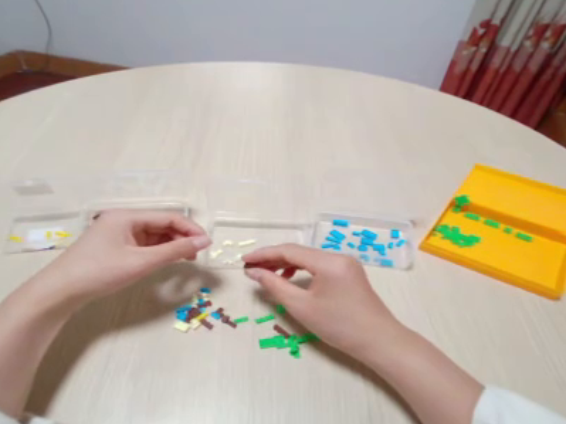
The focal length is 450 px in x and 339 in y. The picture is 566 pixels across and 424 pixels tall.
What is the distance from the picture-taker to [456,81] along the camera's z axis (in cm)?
164.6

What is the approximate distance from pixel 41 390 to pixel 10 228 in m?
0.202

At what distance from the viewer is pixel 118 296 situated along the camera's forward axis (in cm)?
37.1

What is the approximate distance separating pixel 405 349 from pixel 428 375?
22 millimetres

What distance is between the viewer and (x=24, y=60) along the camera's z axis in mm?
2329

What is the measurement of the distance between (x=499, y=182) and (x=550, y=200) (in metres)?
0.057

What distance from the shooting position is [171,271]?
0.399 meters

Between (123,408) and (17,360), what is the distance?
0.287 ft

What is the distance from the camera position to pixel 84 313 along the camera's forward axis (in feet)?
1.172

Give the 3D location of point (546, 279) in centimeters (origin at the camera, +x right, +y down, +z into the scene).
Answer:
(23.6, 7.9, 41.9)

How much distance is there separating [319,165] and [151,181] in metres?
0.195

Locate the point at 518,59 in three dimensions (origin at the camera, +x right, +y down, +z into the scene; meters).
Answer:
(0.821, -0.710, 1.556)

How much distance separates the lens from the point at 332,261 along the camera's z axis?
0.996ft

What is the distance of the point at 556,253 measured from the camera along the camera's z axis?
44.7cm

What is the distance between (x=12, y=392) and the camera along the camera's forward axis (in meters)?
0.260

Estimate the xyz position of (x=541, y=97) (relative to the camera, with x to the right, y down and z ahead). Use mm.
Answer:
(956, -571, 1670)

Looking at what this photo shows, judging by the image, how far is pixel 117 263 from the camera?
290 mm
